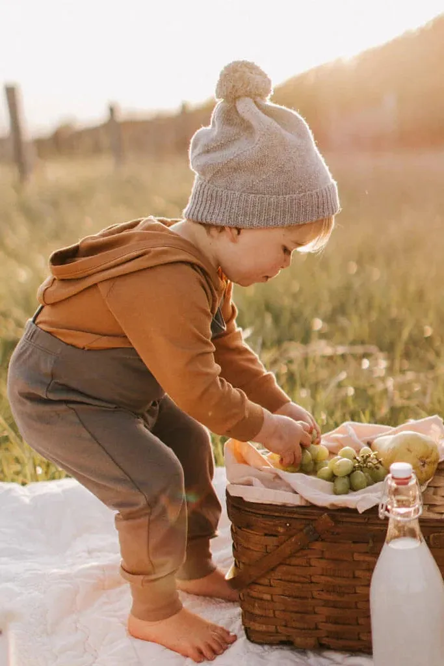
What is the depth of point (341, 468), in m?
1.706
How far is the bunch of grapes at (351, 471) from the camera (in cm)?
171.7
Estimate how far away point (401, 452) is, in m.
1.710
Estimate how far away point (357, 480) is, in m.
1.696
